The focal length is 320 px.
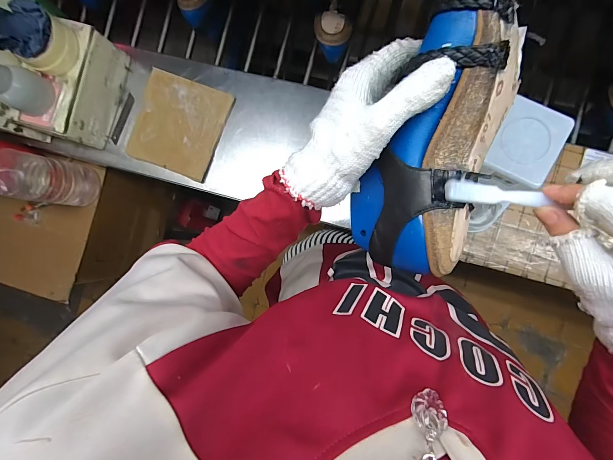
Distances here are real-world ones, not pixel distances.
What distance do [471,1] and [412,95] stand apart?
62 mm

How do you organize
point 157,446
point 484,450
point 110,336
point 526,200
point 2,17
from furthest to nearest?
point 2,17, point 526,200, point 110,336, point 484,450, point 157,446

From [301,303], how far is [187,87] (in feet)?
1.858

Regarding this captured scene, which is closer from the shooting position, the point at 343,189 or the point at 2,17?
the point at 343,189

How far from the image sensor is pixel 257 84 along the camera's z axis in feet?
2.031

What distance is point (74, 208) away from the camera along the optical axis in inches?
31.77

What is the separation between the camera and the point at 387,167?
251 mm

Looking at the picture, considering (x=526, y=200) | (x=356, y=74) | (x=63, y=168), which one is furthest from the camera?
(x=63, y=168)

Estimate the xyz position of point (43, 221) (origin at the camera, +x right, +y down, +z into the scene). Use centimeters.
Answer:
(-61.3, -1.8, 80.7)

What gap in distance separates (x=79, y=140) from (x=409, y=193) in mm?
641

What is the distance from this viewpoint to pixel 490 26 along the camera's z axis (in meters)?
0.192

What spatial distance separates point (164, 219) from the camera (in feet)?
3.480

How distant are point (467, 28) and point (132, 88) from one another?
26.74 inches

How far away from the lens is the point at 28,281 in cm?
77.9

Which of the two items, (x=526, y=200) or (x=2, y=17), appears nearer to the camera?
(x=526, y=200)

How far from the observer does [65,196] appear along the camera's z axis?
722 mm

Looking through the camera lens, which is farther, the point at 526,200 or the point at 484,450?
the point at 526,200

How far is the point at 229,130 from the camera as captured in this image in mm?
629

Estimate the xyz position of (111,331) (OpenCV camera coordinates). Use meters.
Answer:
(-0.109, 0.058, 0.189)

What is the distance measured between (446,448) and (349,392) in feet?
0.184

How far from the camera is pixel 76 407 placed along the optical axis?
5.40 inches

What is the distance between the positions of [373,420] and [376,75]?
232 mm

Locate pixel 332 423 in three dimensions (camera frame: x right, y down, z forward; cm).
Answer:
(1.4, 9.8, 15.8)
